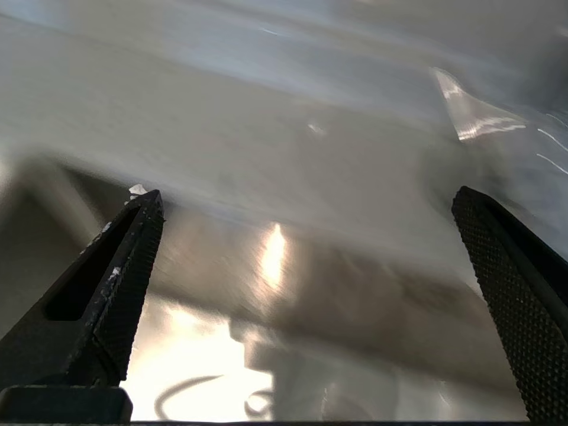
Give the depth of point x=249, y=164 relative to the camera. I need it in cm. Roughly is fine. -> About 24 cm
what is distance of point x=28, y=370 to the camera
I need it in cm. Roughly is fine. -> About 6 cm
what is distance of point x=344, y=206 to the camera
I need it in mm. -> About 232 mm
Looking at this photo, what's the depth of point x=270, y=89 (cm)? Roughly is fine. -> About 26 cm
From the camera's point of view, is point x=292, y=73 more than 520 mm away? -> Nope
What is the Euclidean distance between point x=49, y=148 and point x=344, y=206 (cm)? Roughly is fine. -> About 18 cm
